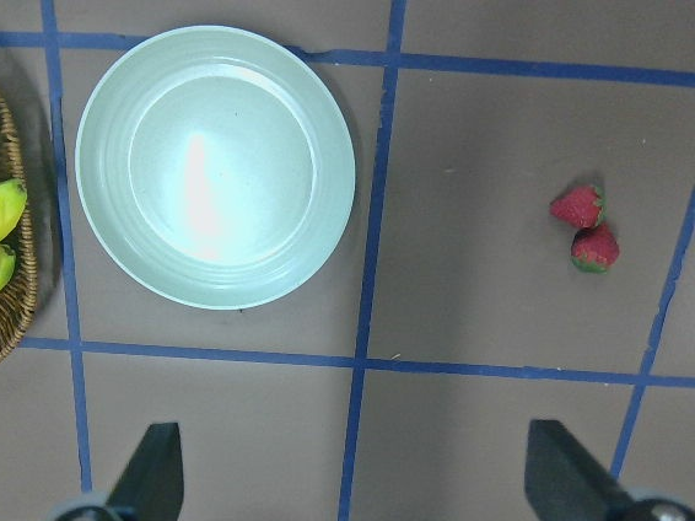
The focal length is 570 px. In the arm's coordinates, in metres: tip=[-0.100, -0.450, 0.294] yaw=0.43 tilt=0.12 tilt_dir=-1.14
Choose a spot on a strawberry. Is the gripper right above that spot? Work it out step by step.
Strawberry: at (581, 208)
Spot straight below the gripper: (335, 225)
Error right in the picture ≈ 0.174 m
Error up in the picture ≈ 0.010 m
Picture right, in the arm's axes = (cos(yaw), sin(yaw)) = (cos(0.43), sin(0.43)) = (0.909, 0.417)
Picture up, in the arm's axes = (-sin(yaw), cos(yaw)) = (-0.417, 0.909)
Move = error right × picture right + error up × picture up = 0.174 × (0.909, 0.417) + 0.010 × (-0.417, 0.909) = (0.154, 0.082) m
Goal = tip + move = (-0.100, -0.450) + (0.154, 0.082) = (0.054, -0.368) m
Length of the move = √(0.154² + 0.082²) = 0.174 m
Lined up (within 0.02 m)? 0.174 ≥ 0.02, so no
